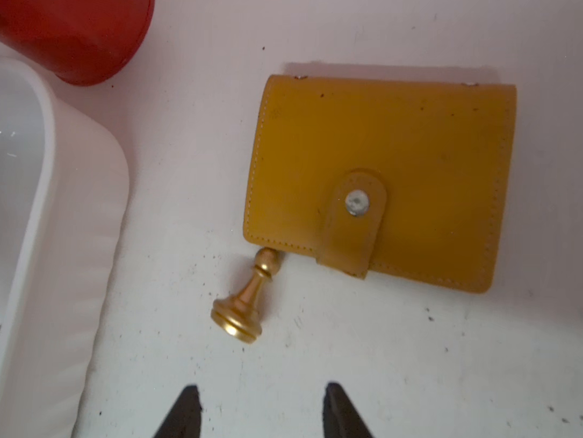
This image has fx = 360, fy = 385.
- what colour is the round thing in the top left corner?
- red
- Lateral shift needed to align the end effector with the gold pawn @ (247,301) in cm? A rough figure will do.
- left: 1 cm
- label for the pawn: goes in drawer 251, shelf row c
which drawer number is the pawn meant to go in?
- drawer 251
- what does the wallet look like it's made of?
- leather or fake leather
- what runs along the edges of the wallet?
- there's a line of small stitches along its edges.
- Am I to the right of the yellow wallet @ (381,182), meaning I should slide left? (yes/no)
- no
